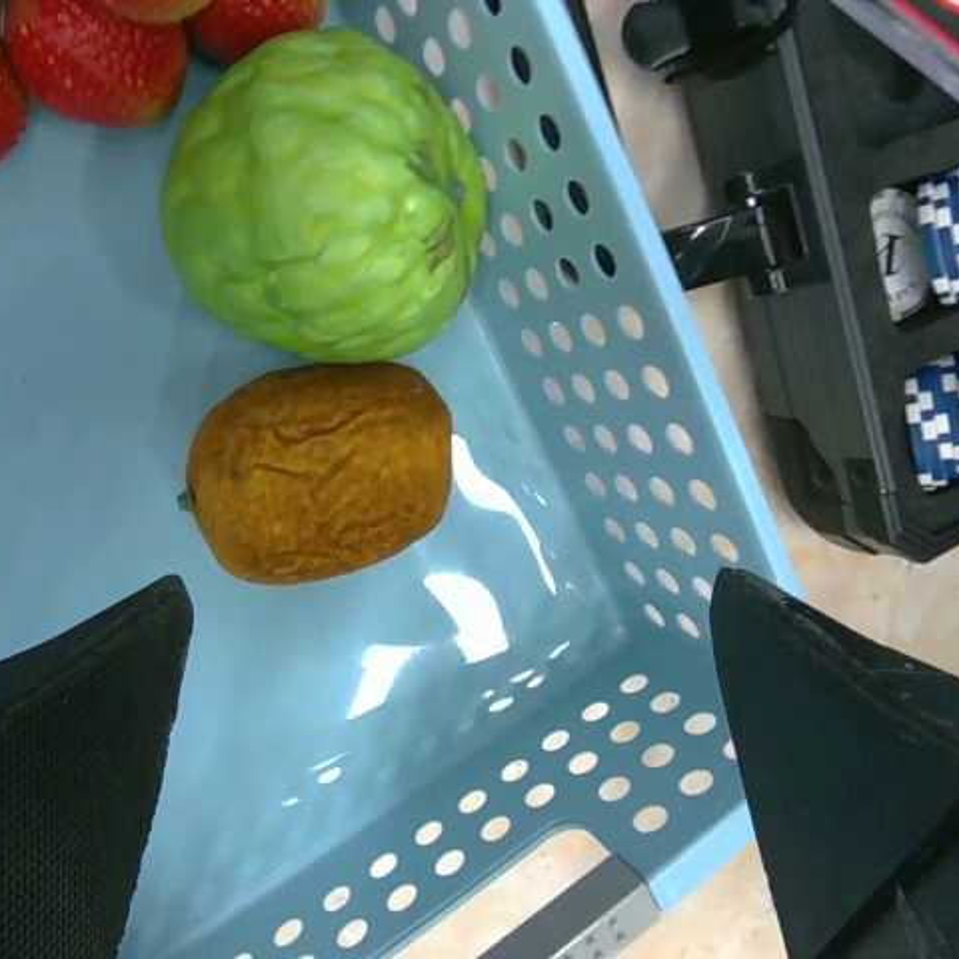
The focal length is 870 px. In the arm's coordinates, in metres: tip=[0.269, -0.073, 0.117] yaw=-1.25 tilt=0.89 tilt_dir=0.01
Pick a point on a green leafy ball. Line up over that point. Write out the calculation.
Green leafy ball: pixel (326, 194)
Where the gripper would land: (362, 551)
Error right in the picture ≈ -0.017 m
Error up in the picture ≈ 0.073 m
Picture right, in the arm's axes = (cos(yaw), sin(yaw)) = (cos(-1.25), sin(-1.25)) = (0.315, -0.949)
Picture up, in the arm's axes = (-sin(yaw), cos(yaw)) = (0.949, 0.315)
Move = error right × picture right + error up × picture up = -0.017 × (0.315, -0.949) + 0.073 × (0.949, 0.315) = (0.064, 0.039) m
Goal = tip + move = (0.269, -0.073) + (0.064, 0.039) = (0.333, -0.034) m
Length of the move = √(0.064² + 0.039²) = 0.075 m
Lined up before moving (within 0.02 m)? 0.075 ≥ 0.02, so no
